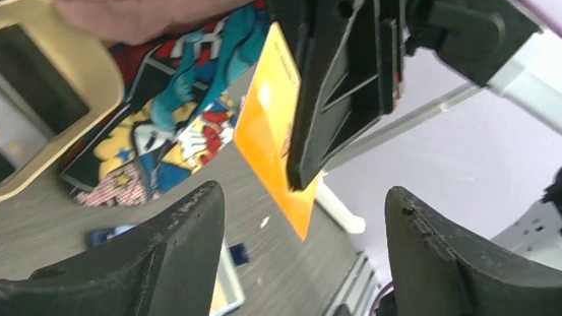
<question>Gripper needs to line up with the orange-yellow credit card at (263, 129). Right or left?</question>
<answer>left</answer>
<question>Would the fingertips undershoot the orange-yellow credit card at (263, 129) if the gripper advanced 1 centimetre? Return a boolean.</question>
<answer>true</answer>
